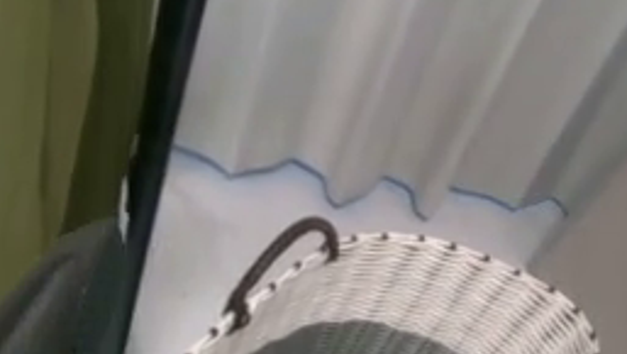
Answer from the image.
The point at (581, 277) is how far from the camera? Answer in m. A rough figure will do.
About 1.5 m.

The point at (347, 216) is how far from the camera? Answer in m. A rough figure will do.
About 1.6 m.

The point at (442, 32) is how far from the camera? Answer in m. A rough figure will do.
About 1.4 m.

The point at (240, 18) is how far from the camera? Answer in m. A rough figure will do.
About 1.4 m.

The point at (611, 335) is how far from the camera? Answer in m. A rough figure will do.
About 1.4 m.

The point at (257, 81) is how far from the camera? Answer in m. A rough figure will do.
About 1.5 m.

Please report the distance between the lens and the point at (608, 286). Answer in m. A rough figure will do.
About 1.4 m.

